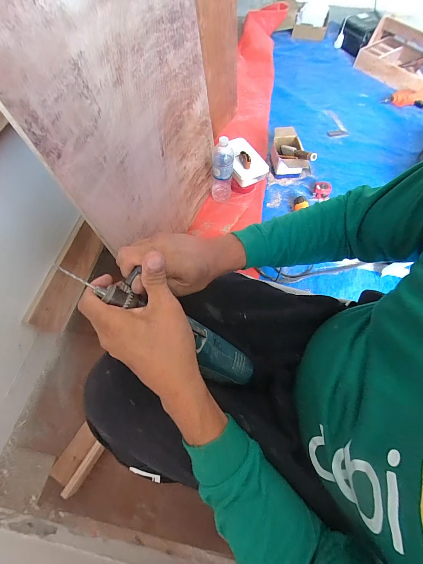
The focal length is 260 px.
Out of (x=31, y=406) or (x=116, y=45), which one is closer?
(x=116, y=45)

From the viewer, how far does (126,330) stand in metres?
0.253

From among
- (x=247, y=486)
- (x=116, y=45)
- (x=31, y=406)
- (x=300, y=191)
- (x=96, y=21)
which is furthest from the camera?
(x=300, y=191)

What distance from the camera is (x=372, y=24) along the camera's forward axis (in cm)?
143.4

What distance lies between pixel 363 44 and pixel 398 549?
210.6 centimetres

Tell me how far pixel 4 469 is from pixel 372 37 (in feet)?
7.609

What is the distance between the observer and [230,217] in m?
1.011

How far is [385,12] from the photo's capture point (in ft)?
4.685

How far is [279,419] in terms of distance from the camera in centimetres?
34.7

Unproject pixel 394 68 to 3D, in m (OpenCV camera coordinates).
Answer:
(0.965, -1.128, 1.379)

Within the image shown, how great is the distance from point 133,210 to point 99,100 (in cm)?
23.7

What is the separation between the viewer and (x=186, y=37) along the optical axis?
2.175ft

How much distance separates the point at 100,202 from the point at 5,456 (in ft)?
2.209

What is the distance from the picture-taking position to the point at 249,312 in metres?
0.388

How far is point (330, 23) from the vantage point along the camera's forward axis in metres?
1.485

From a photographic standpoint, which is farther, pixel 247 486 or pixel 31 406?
pixel 31 406

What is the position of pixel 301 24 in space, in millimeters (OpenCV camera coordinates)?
(534, -1520, 1544)

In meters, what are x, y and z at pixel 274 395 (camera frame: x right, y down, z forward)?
(0.090, 0.162, 0.371)

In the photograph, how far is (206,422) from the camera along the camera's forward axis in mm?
250

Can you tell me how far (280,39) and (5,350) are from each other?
201.9 cm

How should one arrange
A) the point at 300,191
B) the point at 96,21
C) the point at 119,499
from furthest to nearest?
the point at 300,191 > the point at 119,499 > the point at 96,21

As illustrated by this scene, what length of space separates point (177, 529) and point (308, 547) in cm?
52.8

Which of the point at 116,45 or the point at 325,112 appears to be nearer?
the point at 116,45
